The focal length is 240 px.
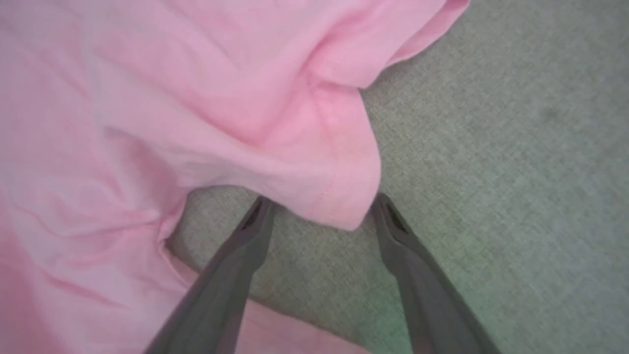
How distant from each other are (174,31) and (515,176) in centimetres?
14.8

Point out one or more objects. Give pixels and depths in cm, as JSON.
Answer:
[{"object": "garment", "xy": [334, 177], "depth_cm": 8.4}]

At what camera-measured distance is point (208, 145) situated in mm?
81

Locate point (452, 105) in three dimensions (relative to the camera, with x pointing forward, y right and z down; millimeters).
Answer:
(97, 56, -28)

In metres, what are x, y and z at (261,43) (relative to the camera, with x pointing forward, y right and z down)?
(0.095, -0.021, -0.053)

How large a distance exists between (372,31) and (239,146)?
6.3 centimetres

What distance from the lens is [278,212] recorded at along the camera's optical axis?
0.328 ft

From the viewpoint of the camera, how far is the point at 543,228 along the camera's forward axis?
0.287 feet

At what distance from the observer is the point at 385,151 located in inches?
3.84

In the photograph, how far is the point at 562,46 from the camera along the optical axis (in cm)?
9.7

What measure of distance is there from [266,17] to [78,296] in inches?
5.61

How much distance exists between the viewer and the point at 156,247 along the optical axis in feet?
0.32

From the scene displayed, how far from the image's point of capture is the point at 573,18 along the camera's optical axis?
98 millimetres

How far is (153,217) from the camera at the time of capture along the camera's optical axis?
0.10 m

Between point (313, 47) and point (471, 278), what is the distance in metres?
0.10
